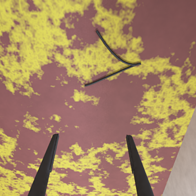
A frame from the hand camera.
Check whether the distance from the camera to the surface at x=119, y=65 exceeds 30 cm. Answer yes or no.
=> Yes.
